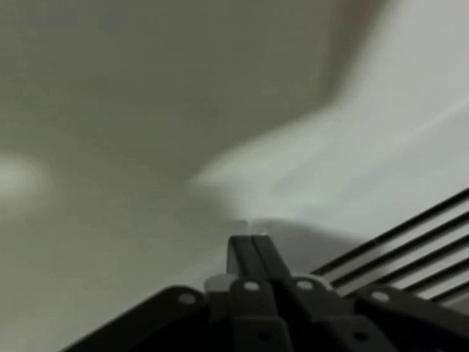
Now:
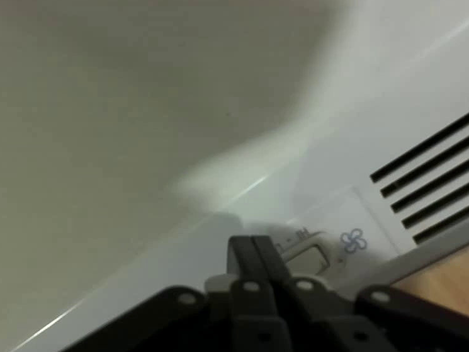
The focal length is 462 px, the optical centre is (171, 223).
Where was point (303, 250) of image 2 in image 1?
hidden
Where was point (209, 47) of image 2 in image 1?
[157, 164]
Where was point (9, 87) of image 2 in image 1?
out of view
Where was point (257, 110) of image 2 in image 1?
[205, 211]
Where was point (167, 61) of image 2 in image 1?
[117, 176]
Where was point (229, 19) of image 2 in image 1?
[174, 143]
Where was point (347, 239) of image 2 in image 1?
hidden
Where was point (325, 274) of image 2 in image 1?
out of view
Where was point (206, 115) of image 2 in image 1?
[157, 216]
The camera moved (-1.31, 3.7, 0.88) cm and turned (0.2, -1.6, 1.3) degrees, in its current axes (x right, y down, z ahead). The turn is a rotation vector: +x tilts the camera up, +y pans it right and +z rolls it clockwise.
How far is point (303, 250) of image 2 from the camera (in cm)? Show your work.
In image 1: hidden, so can't triangulate
Depth ≈ 18.2 cm
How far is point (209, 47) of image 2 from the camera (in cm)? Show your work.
In image 1: (157, 164)
Lens distortion: small
Without the rotation = (157, 164) rotated by (-0.2, 1.6, -1.3) degrees = (169, 166)
Parallax in y = 166 - 47 = 119 px
Pixels from centre = 166 - 223 = -57 px
Depth = (focal length × move down - pixels from centre × move ahead) / parallax = (462 × 3.7 - (-57) × 0.88) / 119 = (1709.4 - (-50.16)) / 119 = 1759.56 / 119 = 14.8 cm
